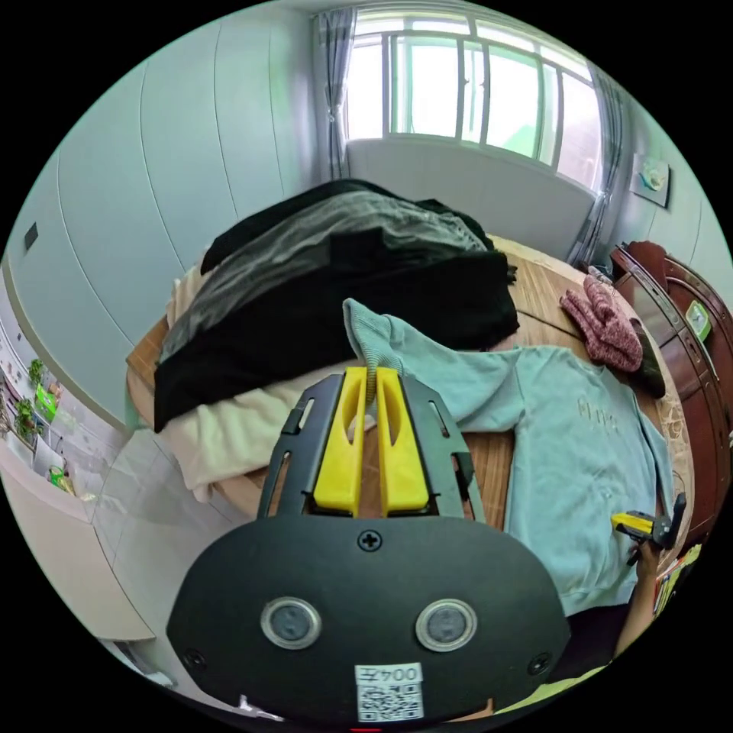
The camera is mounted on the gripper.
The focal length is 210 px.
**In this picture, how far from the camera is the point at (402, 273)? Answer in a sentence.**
The camera sees the point at (402, 273) at a depth of 51.2 cm.

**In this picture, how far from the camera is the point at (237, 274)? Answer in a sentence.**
The camera sees the point at (237, 274) at a depth of 51.9 cm.

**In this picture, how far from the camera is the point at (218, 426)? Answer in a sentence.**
The camera sees the point at (218, 426) at a depth of 43.2 cm.

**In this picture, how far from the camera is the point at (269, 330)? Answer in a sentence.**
The camera sees the point at (269, 330) at a depth of 49.0 cm.

